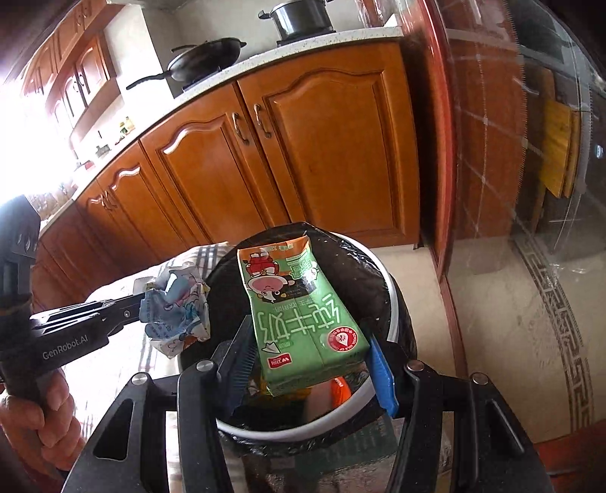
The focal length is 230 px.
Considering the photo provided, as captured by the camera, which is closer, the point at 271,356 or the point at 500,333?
the point at 271,356

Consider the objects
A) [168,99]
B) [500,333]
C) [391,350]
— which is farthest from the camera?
[168,99]

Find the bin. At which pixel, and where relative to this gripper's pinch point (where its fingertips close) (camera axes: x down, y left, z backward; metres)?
(382,273), offset (-0.027, -0.053, -0.033)

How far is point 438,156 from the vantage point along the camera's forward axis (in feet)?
1.639

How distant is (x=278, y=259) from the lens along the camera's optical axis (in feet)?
0.469

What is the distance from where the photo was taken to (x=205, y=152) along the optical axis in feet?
1.996

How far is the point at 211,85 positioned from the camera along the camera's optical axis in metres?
0.443

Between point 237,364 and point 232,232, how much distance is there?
0.806 m

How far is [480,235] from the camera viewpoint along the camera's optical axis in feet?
1.157

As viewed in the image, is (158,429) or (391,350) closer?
(158,429)

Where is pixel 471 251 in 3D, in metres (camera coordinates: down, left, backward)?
(-0.017, -0.350, -0.407)

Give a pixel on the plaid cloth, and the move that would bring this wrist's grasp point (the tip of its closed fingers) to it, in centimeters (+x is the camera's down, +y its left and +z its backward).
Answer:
(151, 353), offset (6.6, 17.3, -7.1)

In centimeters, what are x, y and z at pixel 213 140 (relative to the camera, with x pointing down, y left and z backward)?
(-35.1, 27.6, -57.8)

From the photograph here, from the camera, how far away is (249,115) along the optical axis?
1.714 ft

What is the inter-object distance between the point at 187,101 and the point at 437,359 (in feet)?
3.264

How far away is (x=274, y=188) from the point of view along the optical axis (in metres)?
0.682

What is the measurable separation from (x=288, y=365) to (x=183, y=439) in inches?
2.22

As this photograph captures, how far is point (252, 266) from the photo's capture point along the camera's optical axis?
0.453 ft

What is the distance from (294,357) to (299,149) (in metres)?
0.595
